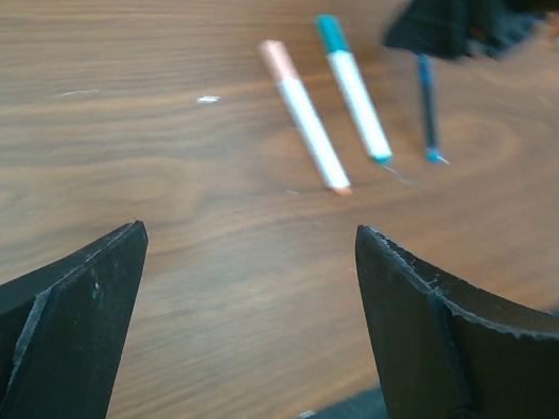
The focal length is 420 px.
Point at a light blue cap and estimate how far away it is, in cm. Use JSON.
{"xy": [327, 23], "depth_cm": 31.6}
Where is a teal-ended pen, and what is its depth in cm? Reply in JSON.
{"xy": [342, 60], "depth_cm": 31.8}
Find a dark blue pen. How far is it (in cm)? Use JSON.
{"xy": [433, 156], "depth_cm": 35.2}
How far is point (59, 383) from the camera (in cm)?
8.5
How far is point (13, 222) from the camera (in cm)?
22.6
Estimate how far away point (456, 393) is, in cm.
7.2
